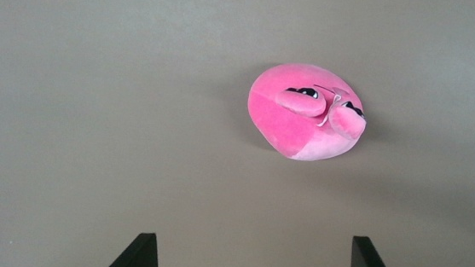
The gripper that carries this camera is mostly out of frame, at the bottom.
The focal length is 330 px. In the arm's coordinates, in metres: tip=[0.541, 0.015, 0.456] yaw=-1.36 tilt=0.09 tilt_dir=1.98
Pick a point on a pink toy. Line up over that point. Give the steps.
Pink toy: at (306, 112)
Going straight down, the gripper lands at: (287, 150)
Offset right in the picture ~ 0.028 m
Offset up in the picture ~ 0.060 m
Picture right, in the arm's axes = (cos(yaw), sin(yaw)) = (cos(-1.36), sin(-1.36)) = (0.209, -0.978)
Picture up, in the arm's axes = (-sin(yaw), cos(yaw)) = (0.978, 0.209)
Move = offset right * picture right + offset up * picture up = 0.028 * (0.209, -0.978) + 0.060 * (0.978, 0.209) = (0.065, -0.015) m
New position = tip + move = (0.541, 0.015) + (0.065, -0.015) = (0.606, 0.000) m
Distance to move = sqrt(0.065**2 + (-0.015)**2) = 0.067 m
Already lined up (within 0.02 m)? 0.067 >= 0.02, so no
